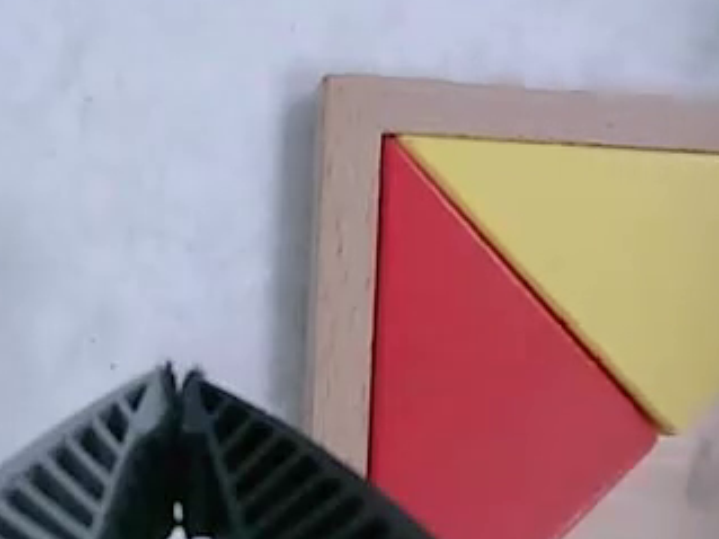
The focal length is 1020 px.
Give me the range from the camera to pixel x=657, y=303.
Maybe 174 mm.
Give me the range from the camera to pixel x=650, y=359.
Maybe 173 mm.
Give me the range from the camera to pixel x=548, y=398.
Maybe 168 mm.
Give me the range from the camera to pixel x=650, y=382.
Maybe 172 mm.
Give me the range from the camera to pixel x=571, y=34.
Maybe 178 mm.
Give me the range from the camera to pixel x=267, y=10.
Maybe 166 mm.
